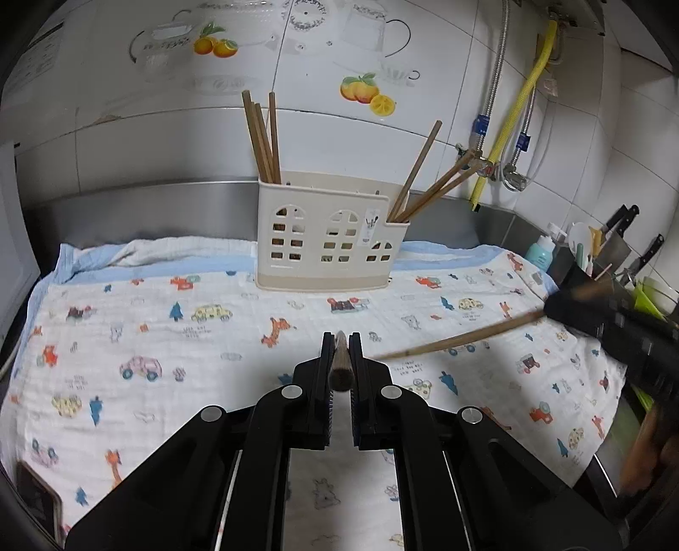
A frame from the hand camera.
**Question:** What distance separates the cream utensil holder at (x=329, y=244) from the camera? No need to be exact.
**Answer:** about 313 millimeters

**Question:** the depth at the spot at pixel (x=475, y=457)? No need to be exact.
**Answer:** about 46 millimeters

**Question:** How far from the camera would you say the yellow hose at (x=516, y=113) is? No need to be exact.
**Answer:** about 368 millimeters

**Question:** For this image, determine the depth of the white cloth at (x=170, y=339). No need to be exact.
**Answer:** about 233 millimeters

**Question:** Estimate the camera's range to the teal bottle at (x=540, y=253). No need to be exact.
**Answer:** about 479 millimeters

